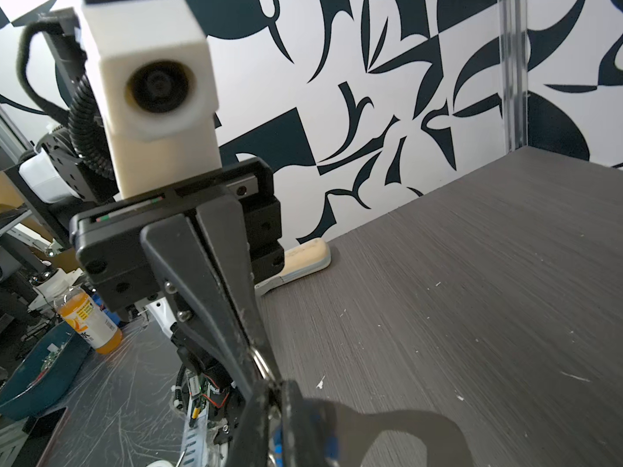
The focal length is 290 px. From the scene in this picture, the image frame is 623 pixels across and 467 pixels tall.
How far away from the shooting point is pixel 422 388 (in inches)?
15.69

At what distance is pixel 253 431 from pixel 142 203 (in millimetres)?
108

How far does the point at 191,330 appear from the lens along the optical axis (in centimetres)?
13.5

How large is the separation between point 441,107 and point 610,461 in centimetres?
63.1

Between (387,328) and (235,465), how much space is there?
0.452 m

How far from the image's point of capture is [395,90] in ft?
2.241

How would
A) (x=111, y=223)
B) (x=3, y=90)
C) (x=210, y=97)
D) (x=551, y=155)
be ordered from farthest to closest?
(x=551, y=155) → (x=3, y=90) → (x=111, y=223) → (x=210, y=97)

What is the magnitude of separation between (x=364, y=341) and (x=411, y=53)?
0.570 m

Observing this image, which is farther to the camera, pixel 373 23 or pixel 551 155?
pixel 551 155

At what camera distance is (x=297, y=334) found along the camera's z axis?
0.533 m

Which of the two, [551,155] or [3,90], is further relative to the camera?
[551,155]

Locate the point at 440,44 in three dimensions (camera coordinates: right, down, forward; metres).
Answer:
(0.274, -0.385, 0.663)

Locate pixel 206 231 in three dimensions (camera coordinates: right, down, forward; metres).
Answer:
(-0.046, -0.001, 0.122)

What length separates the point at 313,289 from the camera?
0.611m

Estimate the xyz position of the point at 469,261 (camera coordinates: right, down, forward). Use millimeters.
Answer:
(263, 44, 535)

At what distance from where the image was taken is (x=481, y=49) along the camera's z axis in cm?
68.9

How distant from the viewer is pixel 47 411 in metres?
0.577

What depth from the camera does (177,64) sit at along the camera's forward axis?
0.083 metres

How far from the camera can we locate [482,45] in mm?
685

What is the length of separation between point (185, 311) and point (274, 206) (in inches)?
2.82

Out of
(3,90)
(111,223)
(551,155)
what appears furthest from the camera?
(551,155)

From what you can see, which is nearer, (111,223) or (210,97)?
(210,97)

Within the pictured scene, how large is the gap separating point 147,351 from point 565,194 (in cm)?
88.6
